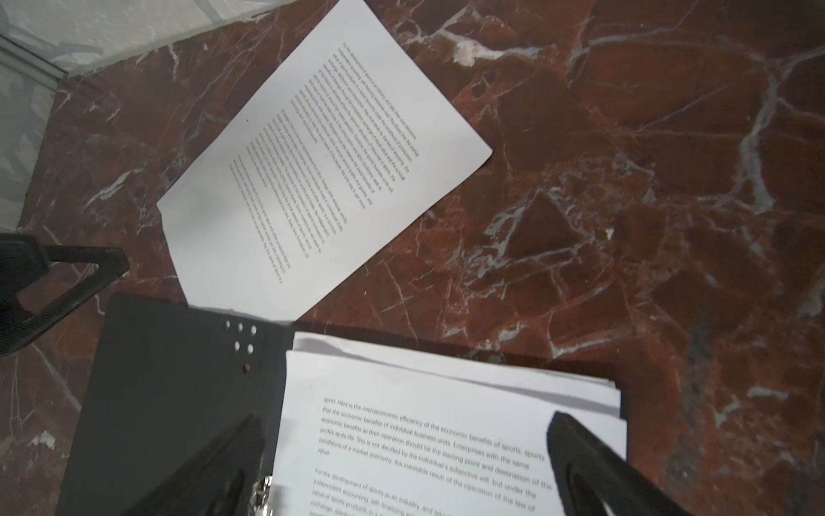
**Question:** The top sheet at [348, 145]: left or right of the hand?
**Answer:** From what I can see, left.

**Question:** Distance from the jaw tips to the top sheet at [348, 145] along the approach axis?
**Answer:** About 206mm, forward only.

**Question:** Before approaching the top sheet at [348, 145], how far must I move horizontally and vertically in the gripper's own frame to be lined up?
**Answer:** The gripper should go 44mm to the left and 57mm up.

